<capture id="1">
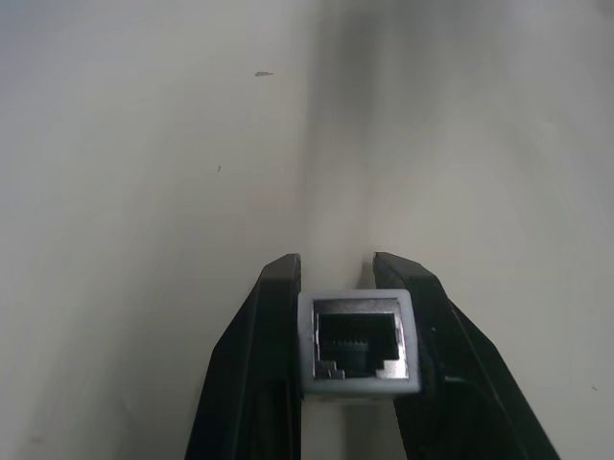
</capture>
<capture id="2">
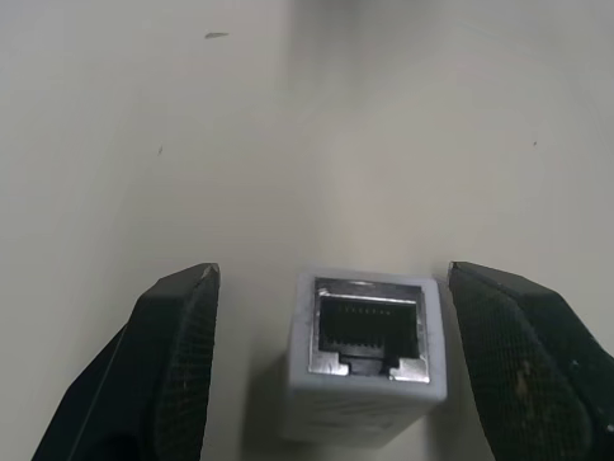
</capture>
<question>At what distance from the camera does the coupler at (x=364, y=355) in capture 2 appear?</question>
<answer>roughly 74 mm</answer>
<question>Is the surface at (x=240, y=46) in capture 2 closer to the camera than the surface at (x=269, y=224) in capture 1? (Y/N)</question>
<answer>N</answer>
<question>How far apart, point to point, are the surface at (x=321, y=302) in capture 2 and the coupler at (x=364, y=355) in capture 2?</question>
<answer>roughly 10 mm</answer>
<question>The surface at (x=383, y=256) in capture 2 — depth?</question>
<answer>roughly 111 mm</answer>
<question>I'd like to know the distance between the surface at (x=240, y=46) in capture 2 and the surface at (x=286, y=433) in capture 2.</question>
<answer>roughly 108 mm</answer>
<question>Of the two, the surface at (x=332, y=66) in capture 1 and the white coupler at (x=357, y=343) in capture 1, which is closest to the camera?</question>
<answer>the white coupler at (x=357, y=343) in capture 1</answer>
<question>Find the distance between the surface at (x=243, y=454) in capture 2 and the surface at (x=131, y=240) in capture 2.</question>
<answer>roughly 51 mm</answer>
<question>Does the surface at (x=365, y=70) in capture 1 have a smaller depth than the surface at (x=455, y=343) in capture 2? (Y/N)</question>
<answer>N</answer>
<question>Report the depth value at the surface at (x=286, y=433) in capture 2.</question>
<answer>roughly 87 mm</answer>
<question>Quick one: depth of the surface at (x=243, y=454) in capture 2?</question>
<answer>roughly 87 mm</answer>
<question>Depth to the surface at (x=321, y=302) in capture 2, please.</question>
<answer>roughly 78 mm</answer>
